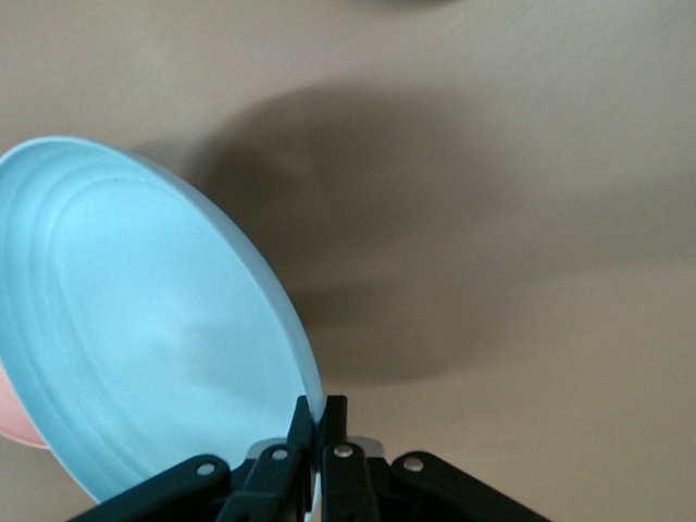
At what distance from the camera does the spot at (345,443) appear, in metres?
0.120 metres.

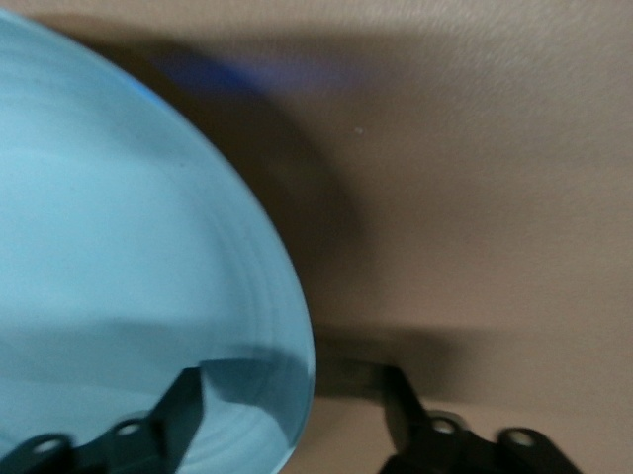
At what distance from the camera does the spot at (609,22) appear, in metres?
0.090 metres.

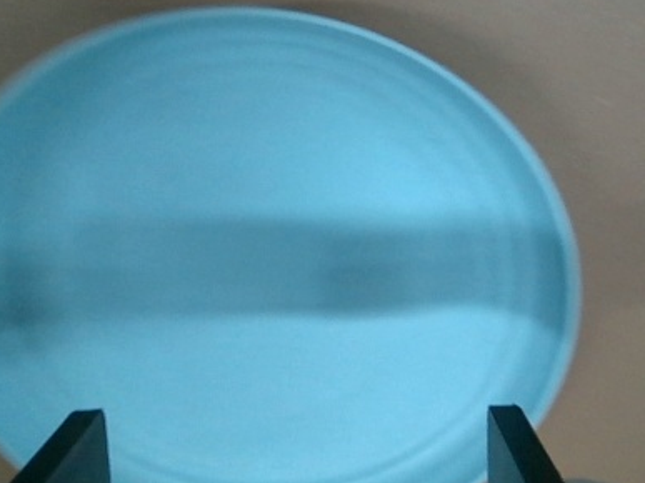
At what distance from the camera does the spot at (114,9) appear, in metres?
0.180 metres.

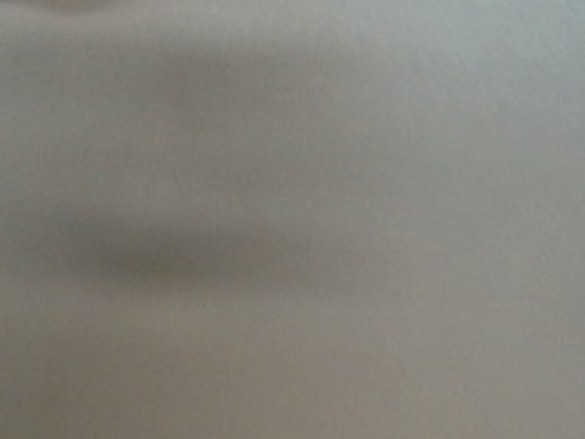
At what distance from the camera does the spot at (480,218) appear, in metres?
0.403 metres.

